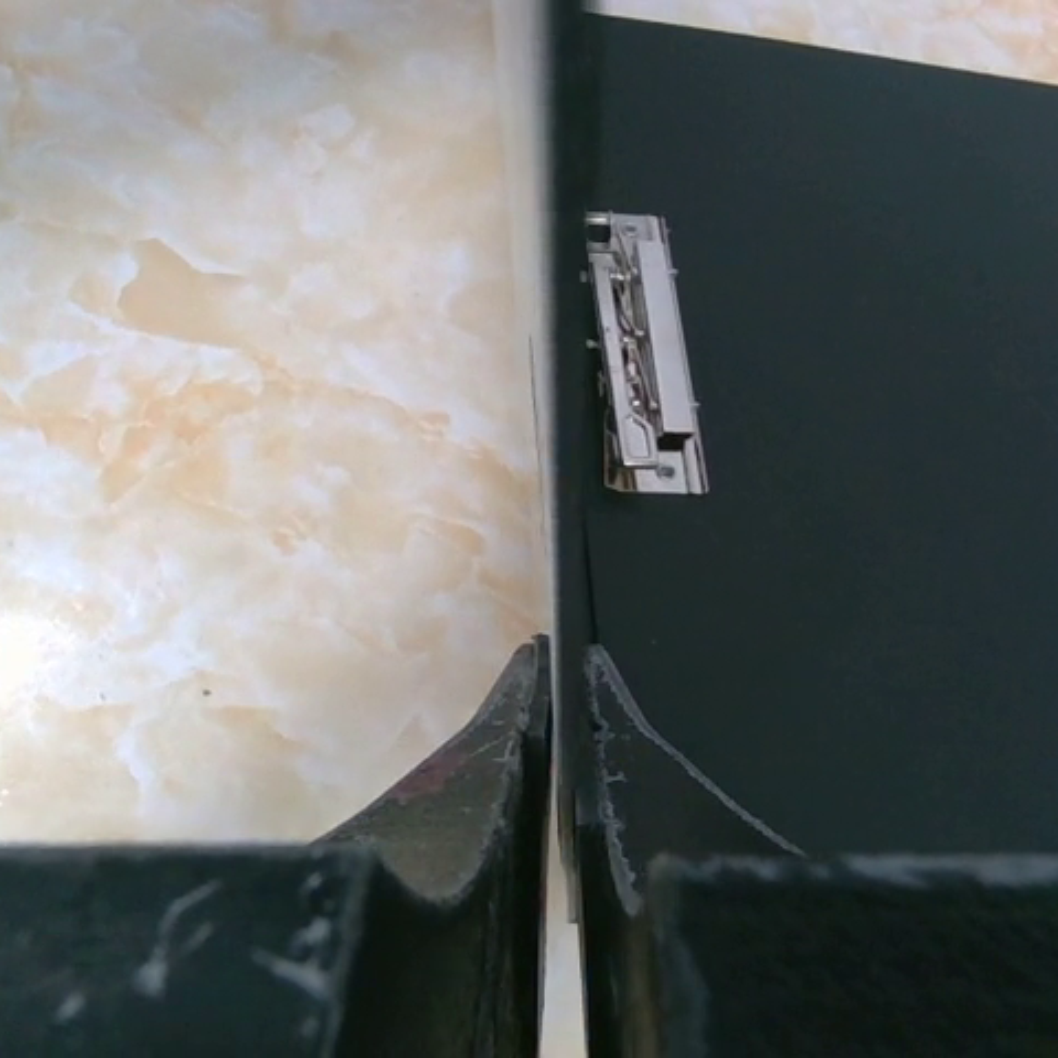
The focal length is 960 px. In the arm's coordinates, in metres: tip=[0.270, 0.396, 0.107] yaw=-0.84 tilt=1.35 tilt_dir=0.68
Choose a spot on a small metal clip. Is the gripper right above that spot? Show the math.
Small metal clip: at (642, 355)
Spot straight below the gripper: (488, 789)
Offset right in the picture ≈ 0.039 m
Offset up in the picture ≈ 0.126 m
Picture right, in the arm's axes = (cos(yaw), sin(yaw)) = (cos(-0.84), sin(-0.84)) = (0.667, -0.745)
Picture up, in the arm's axes = (-sin(yaw), cos(yaw)) = (0.745, 0.667)
Move = offset right × picture right + offset up × picture up = 0.039 × (0.667, -0.745) + 0.126 × (0.745, 0.667) = (0.120, 0.055) m
Goal = tip + move = (0.270, 0.396) + (0.120, 0.055) = (0.390, 0.451) m
Length of the move = √(0.120² + 0.055²) = 0.132 m
Lined up (within 0.02 m)? 0.132 ≥ 0.02, so no
